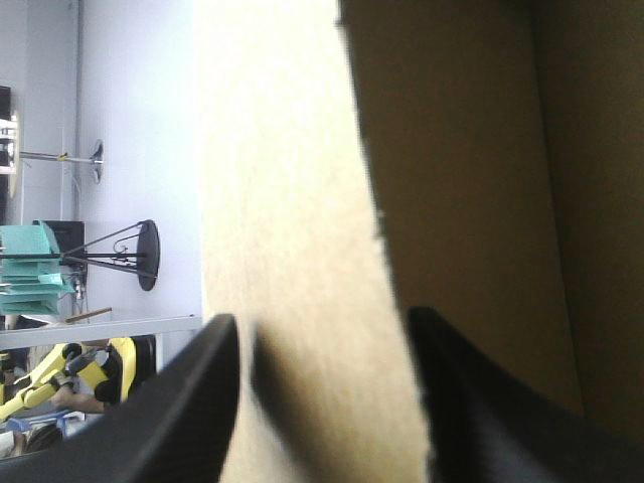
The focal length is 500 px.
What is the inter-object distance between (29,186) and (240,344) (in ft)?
11.301

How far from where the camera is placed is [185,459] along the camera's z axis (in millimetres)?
78

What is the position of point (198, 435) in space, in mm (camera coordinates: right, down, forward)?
(-20, 37, 86)

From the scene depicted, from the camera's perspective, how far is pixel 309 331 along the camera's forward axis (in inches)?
3.76

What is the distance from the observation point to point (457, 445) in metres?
0.084

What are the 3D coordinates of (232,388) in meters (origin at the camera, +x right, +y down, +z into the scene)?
(-0.019, 0.038, 0.110)

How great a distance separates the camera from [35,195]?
310.1 cm

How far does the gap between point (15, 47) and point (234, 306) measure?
3713mm

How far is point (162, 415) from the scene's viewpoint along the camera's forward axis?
0.075 m

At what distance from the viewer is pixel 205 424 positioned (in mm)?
90

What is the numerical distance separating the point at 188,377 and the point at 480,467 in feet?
0.160

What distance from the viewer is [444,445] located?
0.306ft

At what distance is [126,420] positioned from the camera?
74mm

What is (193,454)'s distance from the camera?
0.082 m

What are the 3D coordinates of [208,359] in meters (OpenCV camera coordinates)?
(-0.020, 0.027, 0.093)

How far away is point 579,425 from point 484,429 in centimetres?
1.3
